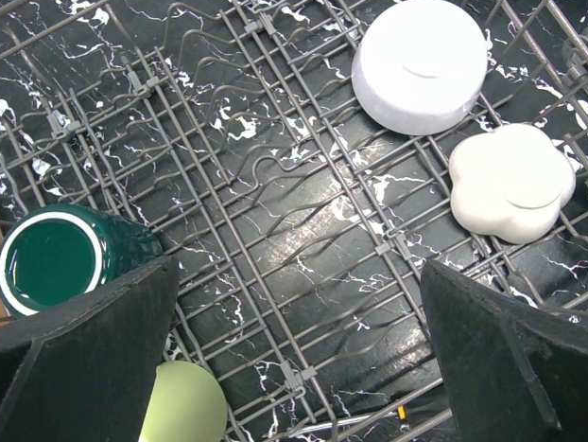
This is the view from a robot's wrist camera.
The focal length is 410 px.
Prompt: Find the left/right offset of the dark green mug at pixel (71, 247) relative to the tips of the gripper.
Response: 15.0 centimeters left, approximately.

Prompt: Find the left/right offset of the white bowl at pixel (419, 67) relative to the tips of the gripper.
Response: 8.6 centimeters right, approximately.

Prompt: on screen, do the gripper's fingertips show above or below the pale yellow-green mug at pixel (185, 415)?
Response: The gripper's fingertips appear above the pale yellow-green mug at pixel (185, 415) in the photo.

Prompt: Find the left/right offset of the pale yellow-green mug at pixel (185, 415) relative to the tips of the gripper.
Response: 7.7 centimeters left, approximately.

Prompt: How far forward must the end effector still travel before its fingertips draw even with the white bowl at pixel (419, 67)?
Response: About 19.3 centimeters.

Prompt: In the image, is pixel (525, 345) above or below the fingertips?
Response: Pixel (525, 345) appears below the fingertips in the image.

